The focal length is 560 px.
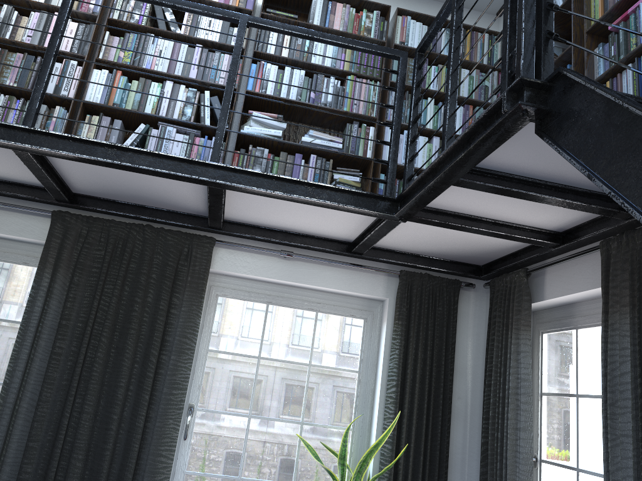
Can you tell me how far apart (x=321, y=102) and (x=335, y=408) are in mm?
1914

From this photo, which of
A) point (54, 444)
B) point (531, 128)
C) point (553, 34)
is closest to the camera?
point (553, 34)

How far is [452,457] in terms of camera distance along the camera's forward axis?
3328 mm

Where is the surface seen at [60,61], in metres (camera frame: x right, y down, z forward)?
(-1.58, -0.95, 3.38)

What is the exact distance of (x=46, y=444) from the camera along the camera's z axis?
289 centimetres

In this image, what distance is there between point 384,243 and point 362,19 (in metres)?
1.54

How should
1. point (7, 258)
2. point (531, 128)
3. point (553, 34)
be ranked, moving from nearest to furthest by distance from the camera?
point (553, 34) → point (531, 128) → point (7, 258)

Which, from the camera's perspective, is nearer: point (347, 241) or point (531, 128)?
point (531, 128)

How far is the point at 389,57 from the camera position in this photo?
2941 millimetres

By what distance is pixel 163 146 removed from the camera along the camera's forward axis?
3.24 metres

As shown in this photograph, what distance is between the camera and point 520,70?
165 centimetres

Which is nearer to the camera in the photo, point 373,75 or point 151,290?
point 151,290

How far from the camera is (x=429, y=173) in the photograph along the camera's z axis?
2.31 metres

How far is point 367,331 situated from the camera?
11.7ft

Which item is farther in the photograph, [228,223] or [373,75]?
[373,75]

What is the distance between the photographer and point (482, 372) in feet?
11.5

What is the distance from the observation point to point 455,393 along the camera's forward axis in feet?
11.3

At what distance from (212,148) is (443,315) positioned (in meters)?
1.79

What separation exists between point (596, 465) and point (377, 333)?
1.42 meters

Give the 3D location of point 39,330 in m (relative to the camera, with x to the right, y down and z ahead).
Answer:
(-1.51, 0.60, 2.98)

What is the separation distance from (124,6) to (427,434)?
10.4 ft

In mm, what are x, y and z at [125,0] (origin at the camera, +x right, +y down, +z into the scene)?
(-1218, -1357, 3454)

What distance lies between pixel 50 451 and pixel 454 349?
7.61 feet
